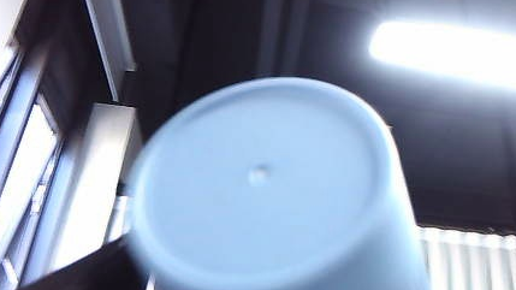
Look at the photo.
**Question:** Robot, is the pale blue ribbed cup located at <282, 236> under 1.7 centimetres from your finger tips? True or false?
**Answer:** false

